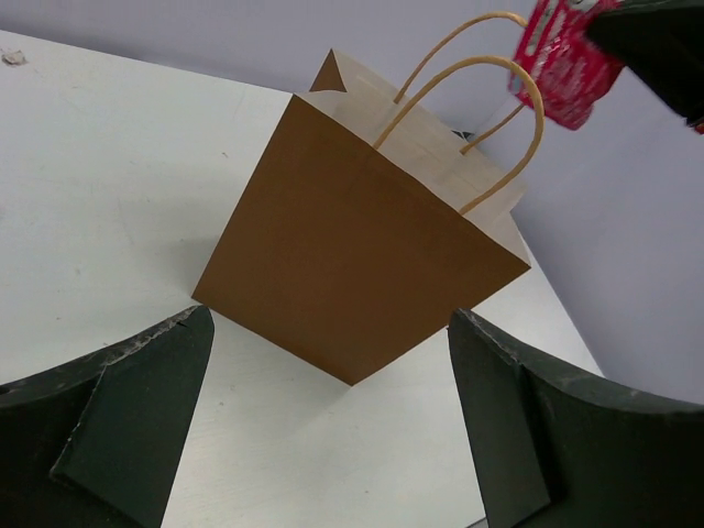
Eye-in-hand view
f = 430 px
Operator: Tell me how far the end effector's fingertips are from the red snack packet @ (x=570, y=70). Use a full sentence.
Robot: From the fingertips, the distance to the red snack packet @ (x=570, y=70) comes to 0.230 m.
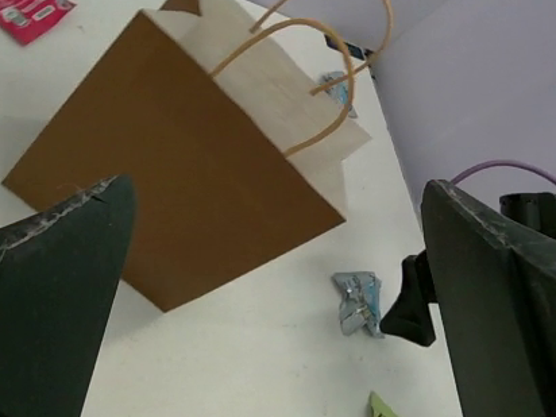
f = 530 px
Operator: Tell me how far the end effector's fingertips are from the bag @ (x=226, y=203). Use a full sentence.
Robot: From the fingertips, the distance to the bag @ (x=226, y=203) comes to 0.282 m.
